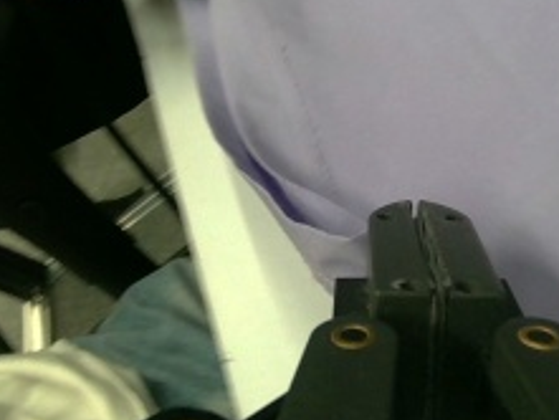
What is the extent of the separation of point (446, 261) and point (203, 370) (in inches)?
9.79

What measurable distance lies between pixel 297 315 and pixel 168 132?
5.20 inches

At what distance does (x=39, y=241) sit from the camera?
49.5 centimetres

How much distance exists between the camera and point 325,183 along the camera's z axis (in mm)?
192

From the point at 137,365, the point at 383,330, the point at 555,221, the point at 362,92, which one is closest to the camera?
the point at 383,330

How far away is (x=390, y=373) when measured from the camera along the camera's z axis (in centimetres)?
6.3

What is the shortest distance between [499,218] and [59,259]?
453 mm

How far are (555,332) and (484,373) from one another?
1.3 cm

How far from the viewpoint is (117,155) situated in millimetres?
1556

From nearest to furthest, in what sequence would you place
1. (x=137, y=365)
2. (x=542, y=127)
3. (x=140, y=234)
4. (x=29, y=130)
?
(x=542, y=127), (x=137, y=365), (x=29, y=130), (x=140, y=234)

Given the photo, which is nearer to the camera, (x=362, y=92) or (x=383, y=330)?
(x=383, y=330)

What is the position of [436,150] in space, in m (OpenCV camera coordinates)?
(0.052, -0.020, 0.175)

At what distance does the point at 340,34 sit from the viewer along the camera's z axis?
0.215 m

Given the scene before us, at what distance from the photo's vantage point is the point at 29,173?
1.476 ft

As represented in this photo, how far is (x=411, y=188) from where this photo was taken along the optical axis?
174 millimetres

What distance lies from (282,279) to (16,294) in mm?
1429

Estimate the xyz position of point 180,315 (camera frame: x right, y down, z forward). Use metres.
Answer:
(-0.057, 0.063, 0.342)

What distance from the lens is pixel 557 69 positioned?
0.163 metres

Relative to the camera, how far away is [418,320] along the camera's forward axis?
0.251ft

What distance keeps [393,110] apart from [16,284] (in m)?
1.438

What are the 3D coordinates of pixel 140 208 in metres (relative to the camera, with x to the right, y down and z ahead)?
(-0.334, -0.003, 1.414)

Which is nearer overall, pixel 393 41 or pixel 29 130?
pixel 393 41

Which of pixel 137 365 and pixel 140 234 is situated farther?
pixel 140 234
